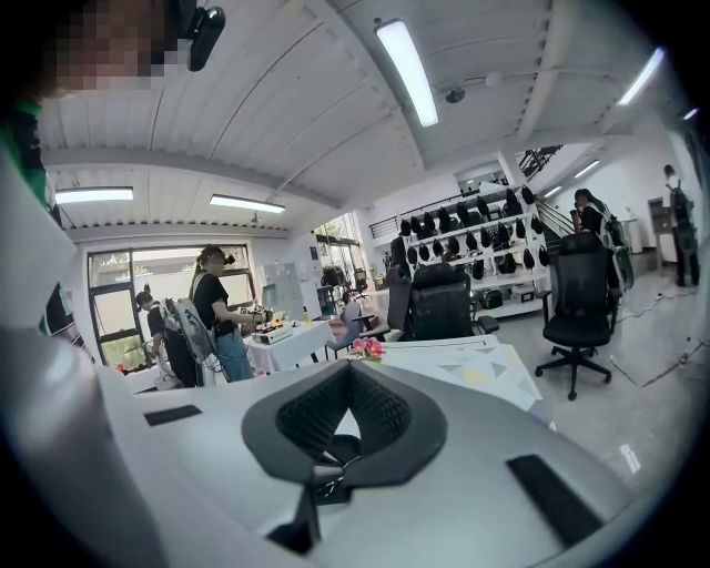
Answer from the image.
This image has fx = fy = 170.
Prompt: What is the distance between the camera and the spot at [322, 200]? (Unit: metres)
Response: About 3.15 m.

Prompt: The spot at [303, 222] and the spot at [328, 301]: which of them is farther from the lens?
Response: The spot at [328, 301].

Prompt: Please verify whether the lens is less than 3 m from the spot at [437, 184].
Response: Nope.

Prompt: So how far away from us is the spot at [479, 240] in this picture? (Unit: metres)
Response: About 2.06 m.

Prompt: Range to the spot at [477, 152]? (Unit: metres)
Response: About 2.06 m.

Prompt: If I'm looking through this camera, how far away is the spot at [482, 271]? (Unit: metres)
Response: About 1.93 m.

